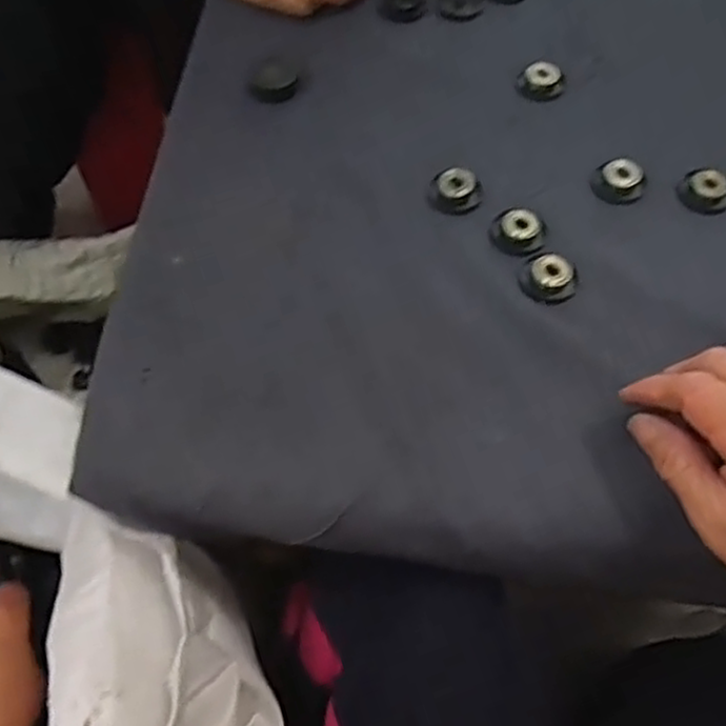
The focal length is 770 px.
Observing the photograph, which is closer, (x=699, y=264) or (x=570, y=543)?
(x=570, y=543)

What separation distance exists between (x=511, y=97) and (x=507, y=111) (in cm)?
1.4

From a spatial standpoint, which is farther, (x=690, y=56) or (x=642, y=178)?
(x=690, y=56)

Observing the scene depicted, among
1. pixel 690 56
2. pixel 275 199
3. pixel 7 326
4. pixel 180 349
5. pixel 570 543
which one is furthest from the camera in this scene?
pixel 7 326

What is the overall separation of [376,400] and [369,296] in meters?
0.065

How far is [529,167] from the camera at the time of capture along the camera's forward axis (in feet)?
1.632

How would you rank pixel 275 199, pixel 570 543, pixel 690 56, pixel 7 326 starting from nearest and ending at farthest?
pixel 570 543 < pixel 275 199 < pixel 690 56 < pixel 7 326

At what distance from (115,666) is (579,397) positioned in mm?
268

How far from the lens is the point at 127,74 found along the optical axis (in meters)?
0.786

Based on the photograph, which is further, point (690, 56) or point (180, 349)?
point (690, 56)

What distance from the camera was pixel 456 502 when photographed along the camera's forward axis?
1.238ft

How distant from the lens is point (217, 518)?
1.250 feet

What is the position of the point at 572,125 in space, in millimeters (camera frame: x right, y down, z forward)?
(142, -160, 520)

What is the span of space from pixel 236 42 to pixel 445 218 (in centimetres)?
22.6

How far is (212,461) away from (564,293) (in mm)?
218

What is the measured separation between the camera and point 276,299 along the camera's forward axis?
17.09 inches

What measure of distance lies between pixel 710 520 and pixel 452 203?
0.791ft

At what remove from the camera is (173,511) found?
1.245ft

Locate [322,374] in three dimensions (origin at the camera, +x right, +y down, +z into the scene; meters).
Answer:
(-0.022, 0.006, 0.410)

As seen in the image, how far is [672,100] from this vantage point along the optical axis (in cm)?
52.4

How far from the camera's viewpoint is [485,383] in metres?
0.406

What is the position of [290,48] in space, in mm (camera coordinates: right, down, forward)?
(-52, -226, 555)

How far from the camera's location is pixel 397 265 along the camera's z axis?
445 mm
